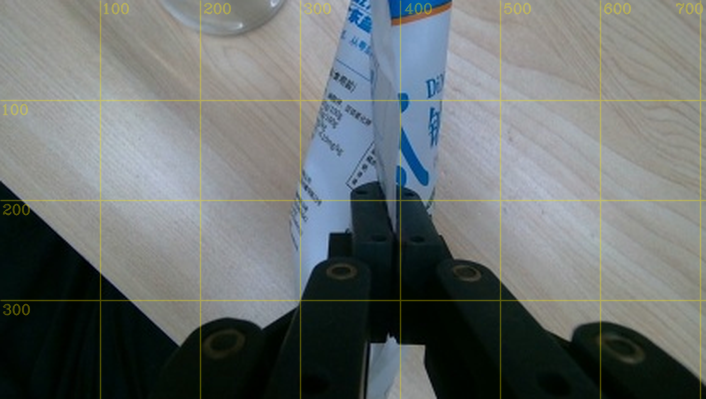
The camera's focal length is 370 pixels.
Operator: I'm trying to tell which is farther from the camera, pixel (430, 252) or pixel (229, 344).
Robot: Measured from the camera, the farther of pixel (430, 252) and pixel (229, 344) is pixel (430, 252).
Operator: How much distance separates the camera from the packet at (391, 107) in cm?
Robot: The camera is separated from the packet at (391, 107) by 9.4 centimeters.
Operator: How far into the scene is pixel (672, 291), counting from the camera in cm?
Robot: The z-distance from the camera to pixel (672, 291) is 21.4 centimeters.
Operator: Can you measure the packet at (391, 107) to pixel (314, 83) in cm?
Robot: Measured in 3D, the distance from the packet at (391, 107) to pixel (314, 83) is 12.3 centimeters.
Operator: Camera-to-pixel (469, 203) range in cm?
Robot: Seen from the camera, pixel (469, 203) lies at a depth of 20.9 centimeters.
